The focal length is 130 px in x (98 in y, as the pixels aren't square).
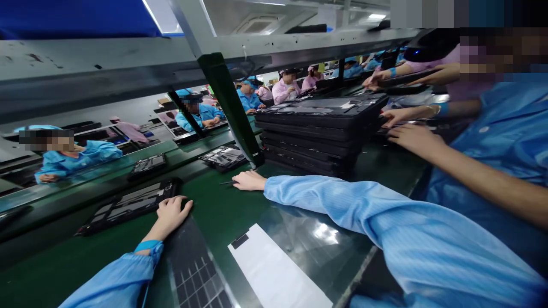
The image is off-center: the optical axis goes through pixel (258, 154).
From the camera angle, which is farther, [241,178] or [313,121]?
[241,178]

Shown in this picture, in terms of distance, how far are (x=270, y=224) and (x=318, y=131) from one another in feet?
0.874

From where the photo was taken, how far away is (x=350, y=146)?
240 millimetres

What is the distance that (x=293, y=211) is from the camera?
0.991ft

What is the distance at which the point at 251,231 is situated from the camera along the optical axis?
0.269m

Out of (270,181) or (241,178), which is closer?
(270,181)

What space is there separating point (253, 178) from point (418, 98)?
104.1 centimetres

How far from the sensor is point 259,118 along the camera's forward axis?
1.143 feet

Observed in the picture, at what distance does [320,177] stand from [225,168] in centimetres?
34.5

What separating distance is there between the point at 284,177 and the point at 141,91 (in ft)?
3.116

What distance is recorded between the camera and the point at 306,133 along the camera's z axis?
0.898 feet

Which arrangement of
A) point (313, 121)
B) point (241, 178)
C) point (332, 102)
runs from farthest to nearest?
point (241, 178) > point (332, 102) > point (313, 121)

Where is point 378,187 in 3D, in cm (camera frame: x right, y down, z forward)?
(20.1, 7.4, 22.4)

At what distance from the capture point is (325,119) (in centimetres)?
22.4

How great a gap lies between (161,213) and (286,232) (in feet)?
1.035

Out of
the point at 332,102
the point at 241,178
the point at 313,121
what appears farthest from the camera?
the point at 241,178

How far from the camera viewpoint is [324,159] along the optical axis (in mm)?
291

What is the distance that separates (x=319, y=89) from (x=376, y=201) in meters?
2.051

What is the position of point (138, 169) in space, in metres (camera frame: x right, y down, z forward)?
(-0.643, 0.102, 0.705)

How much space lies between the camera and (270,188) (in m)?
0.308

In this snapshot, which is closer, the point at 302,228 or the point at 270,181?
the point at 302,228

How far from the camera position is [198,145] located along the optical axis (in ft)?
3.225

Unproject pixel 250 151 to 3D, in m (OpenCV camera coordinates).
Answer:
(-0.030, -0.012, 0.429)
